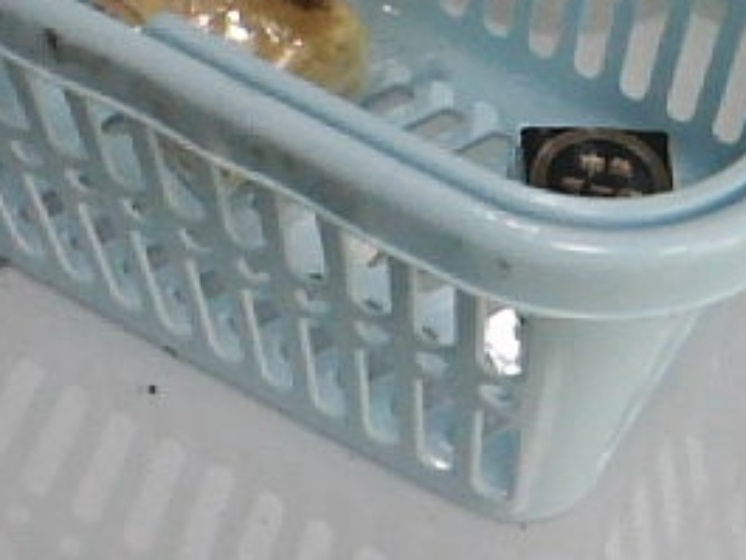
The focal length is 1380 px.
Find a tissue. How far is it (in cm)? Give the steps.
Pixel: (595, 164)
Edge pixels: (522, 163), (671, 163)
Size in pixels = 671 - 522 = 149 px
Physical size ≈ 5.3 cm
Distance from the camera = focal length * physical size / size in pixels = 1380 * 5.3 / 149 = 49.1 cm
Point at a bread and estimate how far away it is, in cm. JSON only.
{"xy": [246, 1], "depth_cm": 47.9}
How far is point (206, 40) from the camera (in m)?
0.290
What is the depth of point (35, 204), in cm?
41.8
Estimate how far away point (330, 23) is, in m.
0.484
